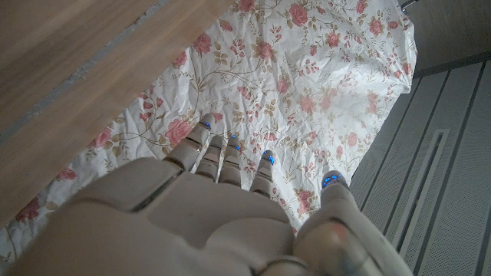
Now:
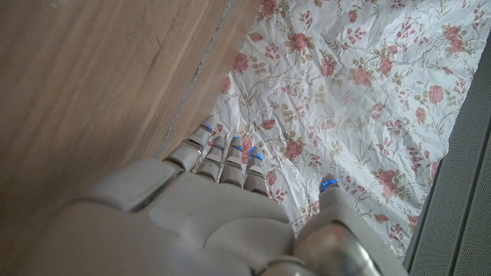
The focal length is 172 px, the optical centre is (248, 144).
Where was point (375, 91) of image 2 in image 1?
[313, 121]
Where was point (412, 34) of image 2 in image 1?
[349, 86]
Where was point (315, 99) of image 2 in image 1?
[265, 109]
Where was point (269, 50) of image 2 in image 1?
[235, 45]
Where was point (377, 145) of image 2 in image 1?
[304, 167]
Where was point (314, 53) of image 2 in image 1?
[275, 67]
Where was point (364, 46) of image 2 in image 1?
[315, 80]
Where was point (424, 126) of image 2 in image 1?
[339, 161]
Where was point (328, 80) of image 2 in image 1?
[281, 96]
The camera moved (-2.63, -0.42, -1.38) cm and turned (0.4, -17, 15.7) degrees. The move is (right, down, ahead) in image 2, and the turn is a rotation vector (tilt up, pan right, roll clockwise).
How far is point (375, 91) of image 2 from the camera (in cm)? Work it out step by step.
Match in image 1: (313, 121)
Lens distortion: small
With the camera's turn undone = (313, 121) rotated by (-0.4, 17, -15.7) degrees = (369, 91)
Shift in x = 369 − 375 = -6 px, too small to triangulate
Estimated depth ≈ 58.5 cm
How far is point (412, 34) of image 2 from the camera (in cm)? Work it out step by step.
Match in image 1: (349, 86)
Lens distortion: small, but non-square pixels can throw off triangulation
Estimated depth ≈ 60.5 cm
